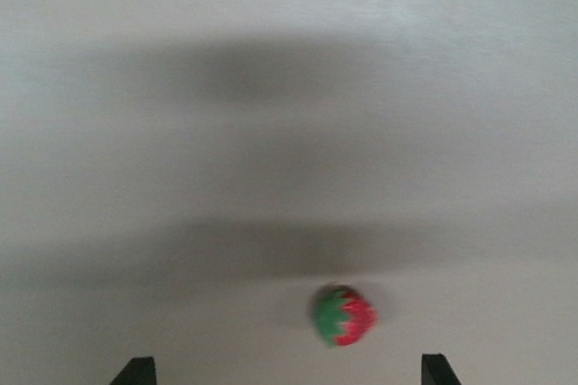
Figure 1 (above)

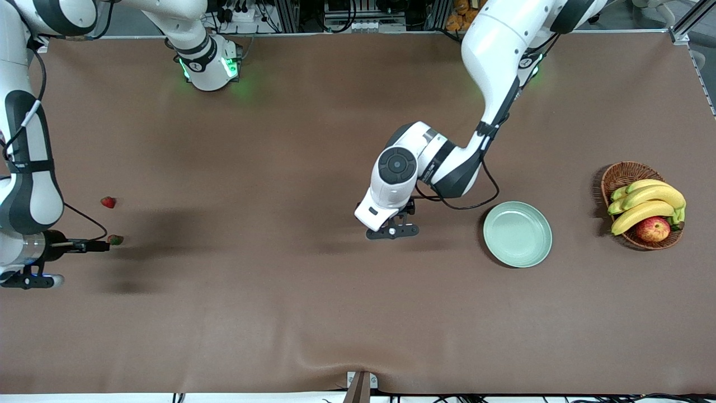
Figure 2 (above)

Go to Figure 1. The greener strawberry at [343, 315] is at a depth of 25.3 cm.
